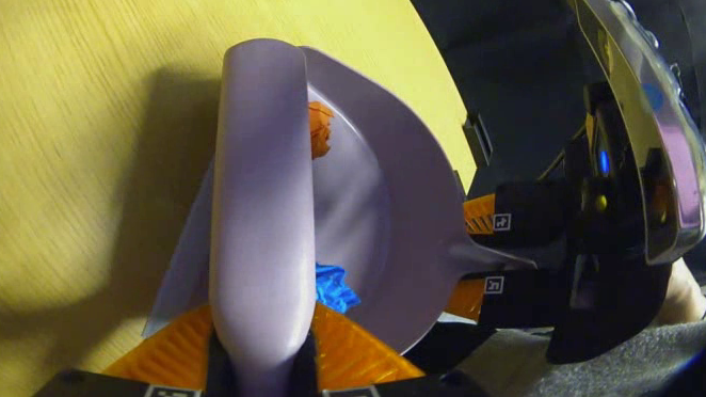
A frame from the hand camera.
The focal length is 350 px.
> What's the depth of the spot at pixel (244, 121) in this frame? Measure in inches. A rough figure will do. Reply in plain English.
Roughly 5 in from the viewpoint.
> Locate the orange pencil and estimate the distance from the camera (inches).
I can't see the orange pencil here.
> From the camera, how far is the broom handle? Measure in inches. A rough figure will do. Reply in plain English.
It's 5 in away.
